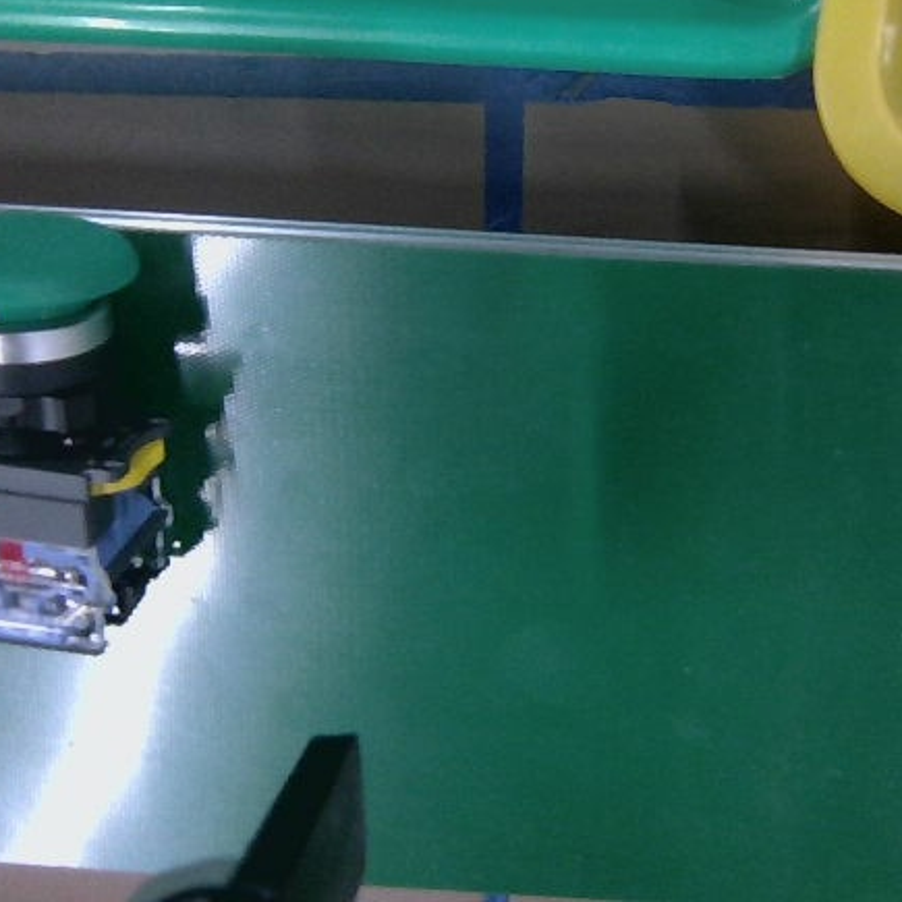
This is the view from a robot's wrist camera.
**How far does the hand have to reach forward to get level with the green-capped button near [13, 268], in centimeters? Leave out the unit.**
1.5

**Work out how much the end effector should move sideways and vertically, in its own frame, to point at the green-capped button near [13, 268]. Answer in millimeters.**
left: 110, up: 80

